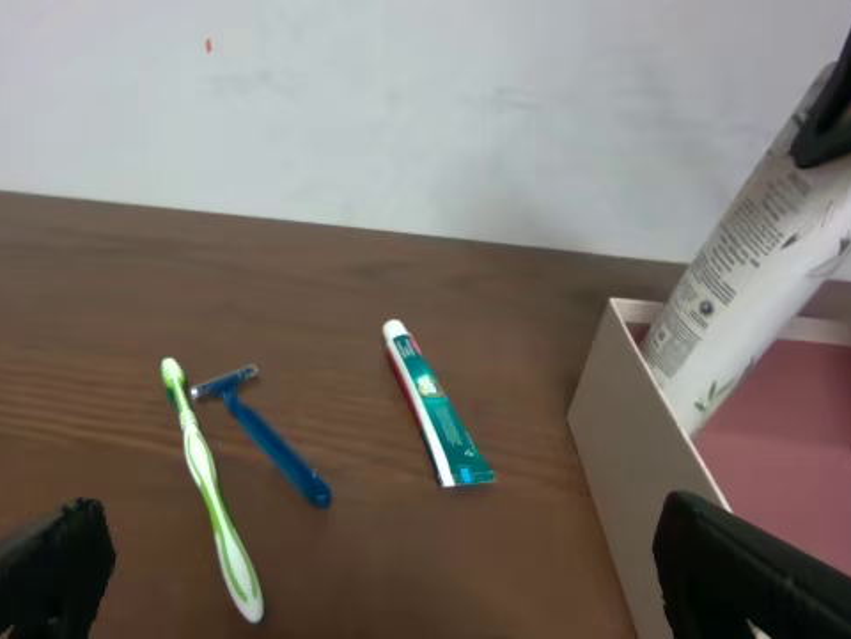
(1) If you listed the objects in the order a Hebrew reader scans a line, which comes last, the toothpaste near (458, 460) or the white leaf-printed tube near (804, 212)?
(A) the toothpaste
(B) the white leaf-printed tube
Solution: (A)
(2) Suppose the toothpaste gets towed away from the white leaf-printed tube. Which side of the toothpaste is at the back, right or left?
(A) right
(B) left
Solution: (A)
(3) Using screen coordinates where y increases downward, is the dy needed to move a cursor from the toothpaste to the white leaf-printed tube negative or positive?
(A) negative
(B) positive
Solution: (A)
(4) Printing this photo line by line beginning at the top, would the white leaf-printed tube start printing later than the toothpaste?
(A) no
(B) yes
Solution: (A)
